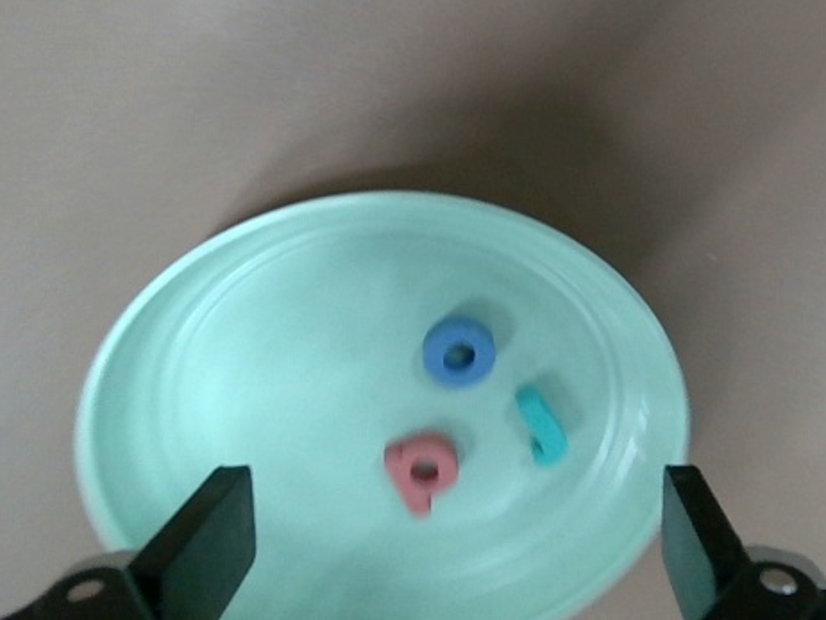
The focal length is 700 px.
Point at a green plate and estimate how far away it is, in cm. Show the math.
Position in the image: (195, 354)
Endpoints: (77, 415), (687, 415)
Size in pixels = 687 − 77 = 610 px
Physical size ≈ 19.2 cm
Depth = focal length × physical size ÷ size in pixels = 700 × 19.2 ÷ 610 = 22.0 cm
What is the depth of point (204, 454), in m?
0.243
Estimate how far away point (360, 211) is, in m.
0.197
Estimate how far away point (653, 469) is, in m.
0.246
